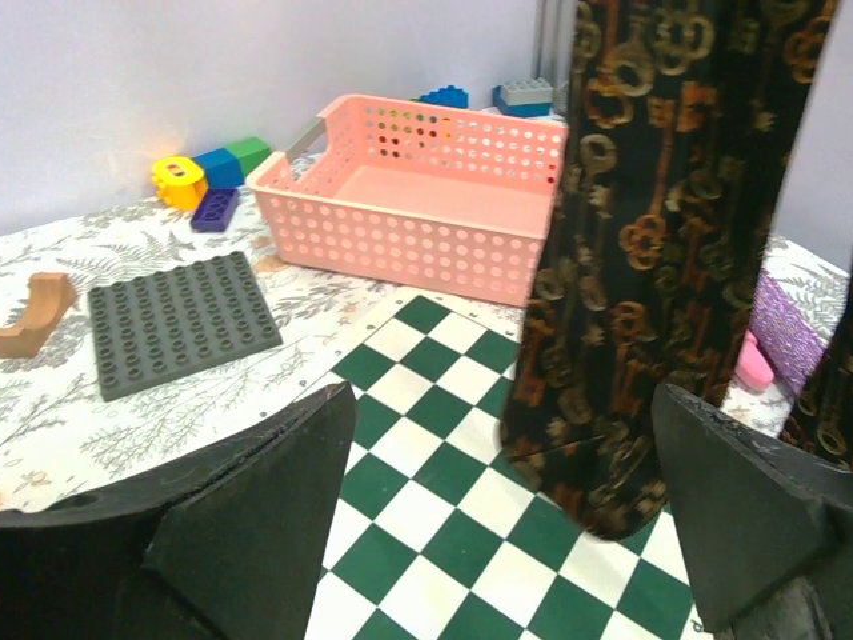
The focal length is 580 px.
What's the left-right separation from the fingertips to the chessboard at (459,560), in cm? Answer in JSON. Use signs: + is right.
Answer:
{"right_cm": -2.6}
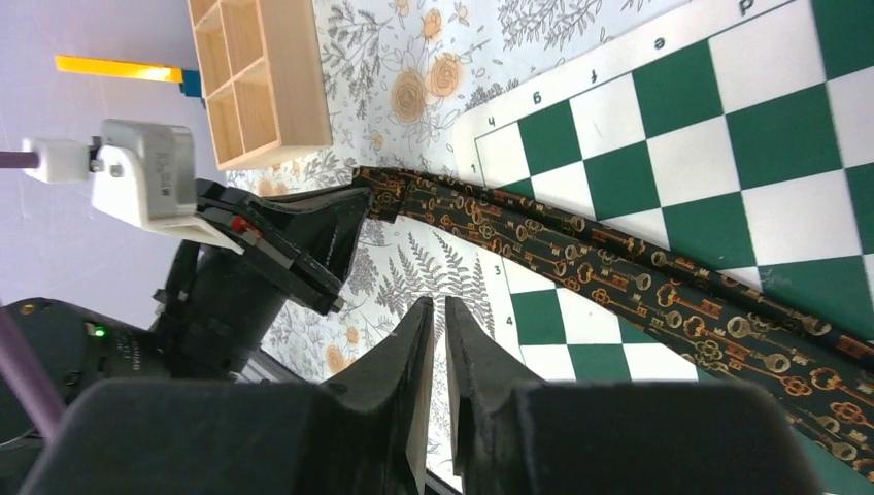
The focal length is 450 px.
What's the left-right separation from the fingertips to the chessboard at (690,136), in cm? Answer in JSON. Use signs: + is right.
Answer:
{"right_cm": 12.5}
